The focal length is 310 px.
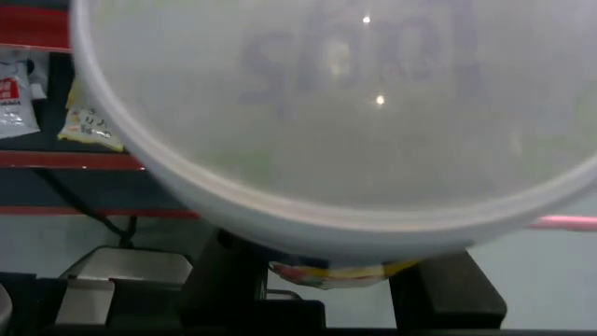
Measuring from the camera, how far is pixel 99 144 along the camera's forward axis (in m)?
0.661

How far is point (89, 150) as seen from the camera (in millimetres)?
661

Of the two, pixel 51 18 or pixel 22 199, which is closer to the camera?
pixel 51 18

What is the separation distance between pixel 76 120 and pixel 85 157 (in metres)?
0.079

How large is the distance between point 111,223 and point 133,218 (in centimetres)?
7.4

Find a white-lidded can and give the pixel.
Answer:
[354,112]

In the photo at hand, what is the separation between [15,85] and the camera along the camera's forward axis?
2.086ft

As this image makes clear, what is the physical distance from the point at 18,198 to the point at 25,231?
0.432 ft

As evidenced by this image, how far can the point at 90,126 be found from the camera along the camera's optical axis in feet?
2.143

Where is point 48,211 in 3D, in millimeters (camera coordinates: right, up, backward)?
(-838, -148, -1039)

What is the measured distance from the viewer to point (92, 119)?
65.5 centimetres

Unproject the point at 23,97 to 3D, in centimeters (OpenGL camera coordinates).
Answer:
(-56.6, 14.6, -64.1)

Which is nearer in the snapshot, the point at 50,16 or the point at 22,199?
the point at 50,16

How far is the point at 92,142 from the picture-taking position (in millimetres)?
655

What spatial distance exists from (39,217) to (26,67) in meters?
0.650

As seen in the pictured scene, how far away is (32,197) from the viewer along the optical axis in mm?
1007

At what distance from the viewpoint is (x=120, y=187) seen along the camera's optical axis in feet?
3.401

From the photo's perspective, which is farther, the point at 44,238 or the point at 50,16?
the point at 44,238
